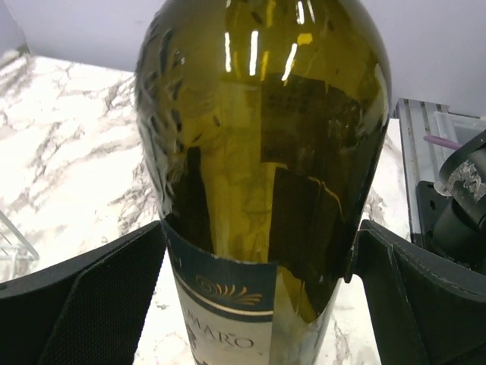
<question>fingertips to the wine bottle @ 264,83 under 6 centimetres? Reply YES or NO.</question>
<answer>NO</answer>
